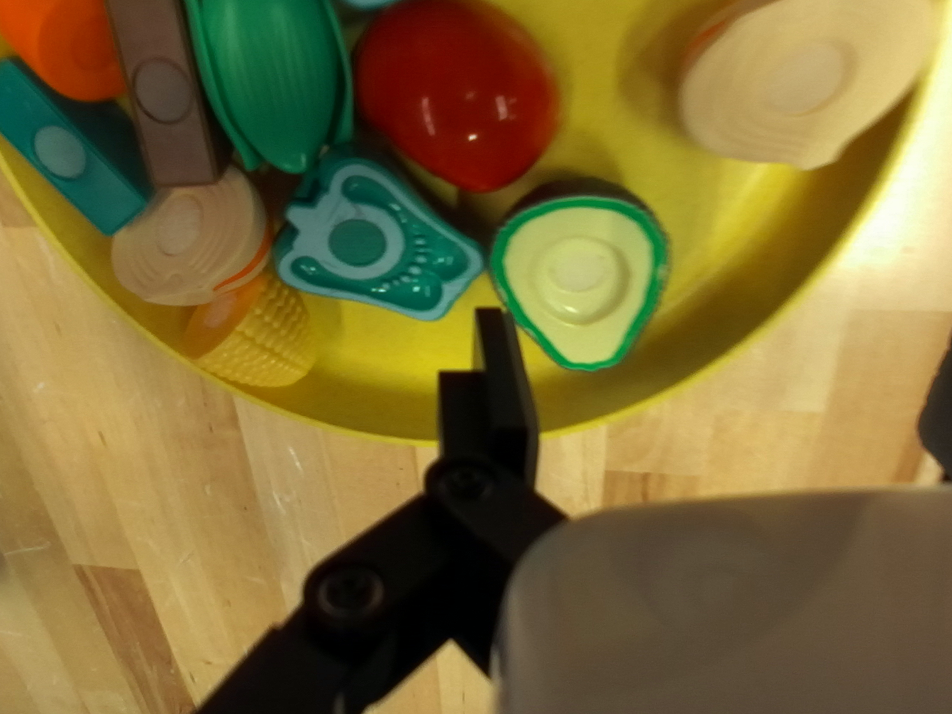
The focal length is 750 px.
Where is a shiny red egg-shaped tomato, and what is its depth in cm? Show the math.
Location: (456, 86)
Endpoints: (375, 18), (541, 155)
Apparent size = √((541 - 375)² + (155 - 18)²) = 215 px
Actual size ≈ 5.6 cm
Depth = focal length · actual size / apparent size = 750 · 5.6 / 215 = 19.5 cm
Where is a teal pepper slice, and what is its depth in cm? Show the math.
Location: (374, 245)
Endpoints: (298, 191), (444, 315)
Apparent size = √((444 - 298)² + (315 - 191)²) = 192 px
Actual size ≈ 5.8 cm
Depth = focal length · actual size / apparent size = 750 · 5.8 / 192 = 22.7 cm
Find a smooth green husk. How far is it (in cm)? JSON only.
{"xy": [274, 54], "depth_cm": 18.8}
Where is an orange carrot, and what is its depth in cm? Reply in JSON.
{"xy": [44, 18], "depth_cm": 18.9}
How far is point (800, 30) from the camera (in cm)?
16.9
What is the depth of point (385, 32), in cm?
19.1
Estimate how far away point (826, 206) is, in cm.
20.4
